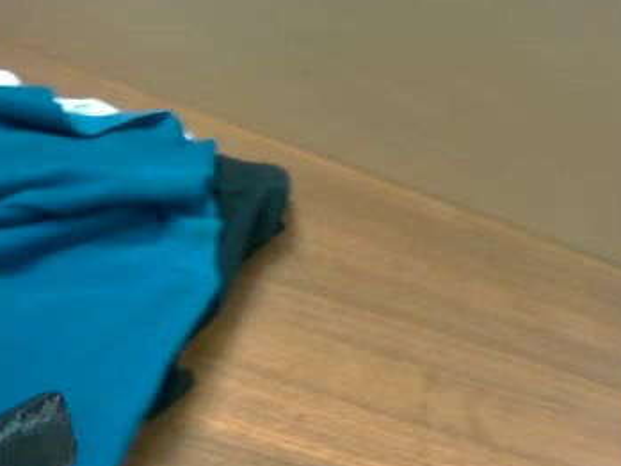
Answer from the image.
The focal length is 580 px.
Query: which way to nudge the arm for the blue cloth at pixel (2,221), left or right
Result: left
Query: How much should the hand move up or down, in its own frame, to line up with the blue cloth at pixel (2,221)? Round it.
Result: down 7 centimeters
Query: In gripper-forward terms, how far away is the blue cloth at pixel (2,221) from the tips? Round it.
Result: ~20 centimeters
